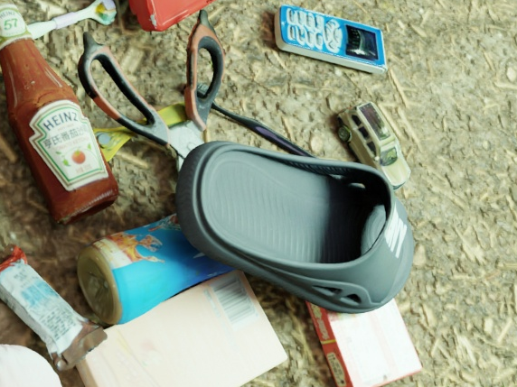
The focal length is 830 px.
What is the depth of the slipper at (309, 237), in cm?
63.5
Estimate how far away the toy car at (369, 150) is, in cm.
79.6
